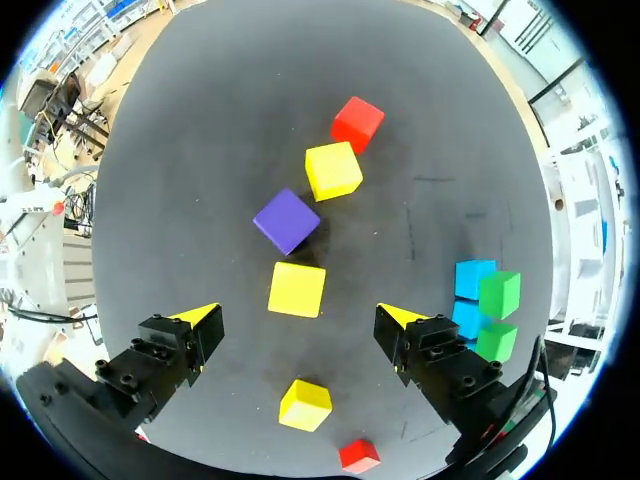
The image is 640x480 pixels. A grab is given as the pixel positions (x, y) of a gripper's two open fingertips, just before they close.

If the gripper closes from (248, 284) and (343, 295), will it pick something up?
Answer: Yes

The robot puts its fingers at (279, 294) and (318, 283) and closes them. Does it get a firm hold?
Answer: No

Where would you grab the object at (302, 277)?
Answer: [[260, 278], [334, 290]]

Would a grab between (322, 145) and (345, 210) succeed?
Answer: Yes

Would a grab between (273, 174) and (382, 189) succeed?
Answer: Yes

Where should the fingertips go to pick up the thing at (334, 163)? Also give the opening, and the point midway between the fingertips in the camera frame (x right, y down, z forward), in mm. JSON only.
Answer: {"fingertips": [[295, 185], [363, 169]], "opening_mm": 53, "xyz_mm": [18, -41, 151]}

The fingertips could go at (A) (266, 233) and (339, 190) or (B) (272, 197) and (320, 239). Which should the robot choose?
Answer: B

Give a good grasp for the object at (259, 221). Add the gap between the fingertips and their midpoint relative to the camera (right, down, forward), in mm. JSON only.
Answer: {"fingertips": [[268, 200], [314, 248]], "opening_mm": 47, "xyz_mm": [-11, -6, 146]}

